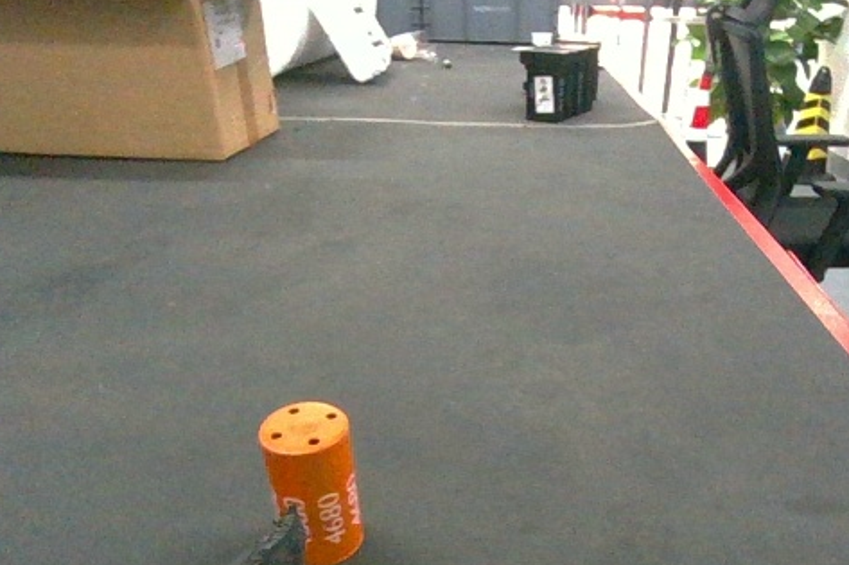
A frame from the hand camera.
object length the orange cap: 9 centimeters
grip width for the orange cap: 4 centimeters
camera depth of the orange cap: 36 centimeters
